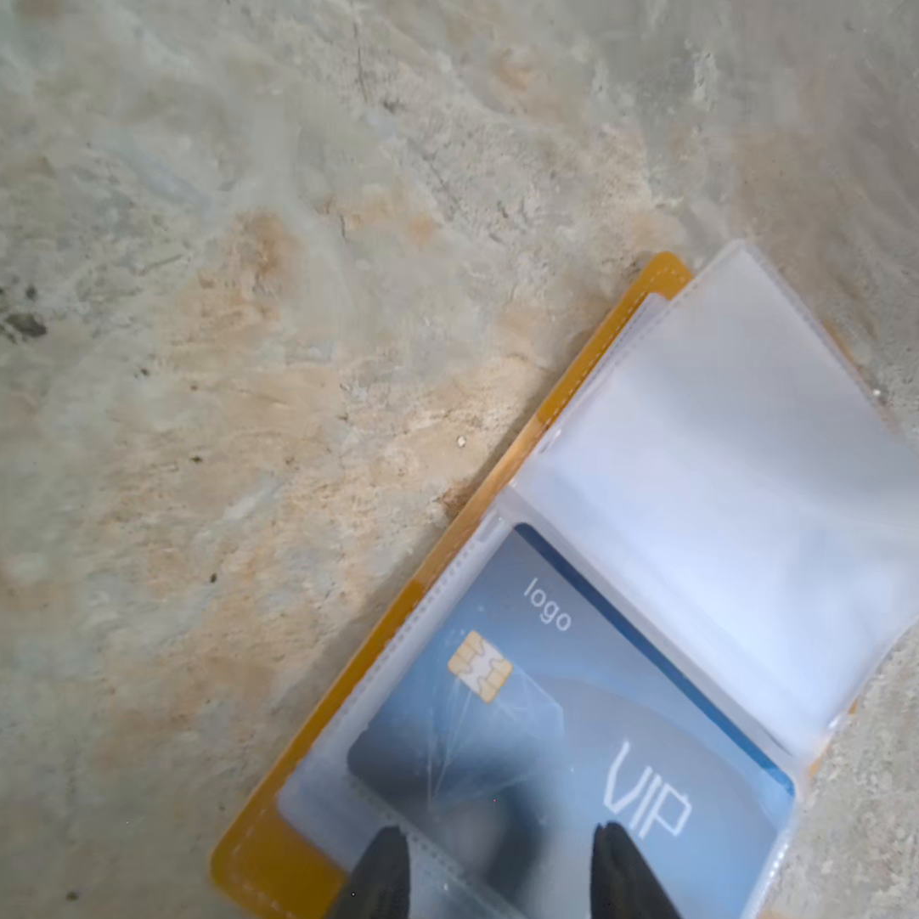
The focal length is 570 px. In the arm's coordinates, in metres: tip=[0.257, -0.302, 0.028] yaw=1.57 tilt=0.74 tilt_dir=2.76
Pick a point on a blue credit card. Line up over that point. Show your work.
Blue credit card: pixel (541, 731)
Where the gripper would land: (476, 841)
Offset right in the picture ≈ 0.013 m
Offset up in the picture ≈ 0.017 m
Picture right, in the arm's axes = (cos(yaw), sin(yaw)) = (cos(1.57), sin(1.57)) = (0.001, 1.000)
Picture up, in the arm's axes = (-sin(yaw), cos(yaw)) = (-1.000, 0.001)
Move = offset right × picture right + offset up × picture up = 0.013 × (0.001, 1.000) + 0.017 × (-1.000, 0.001) = (-0.017, 0.013) m
Goal = tip + move = (0.257, -0.302) + (-0.017, 0.013) = (0.240, -0.289) m
Length of the move = √((-0.017)² + 0.013²) = 0.021 m
Lined up to begin with (within 0.02 m)? 0.021 ≥ 0.02, so no
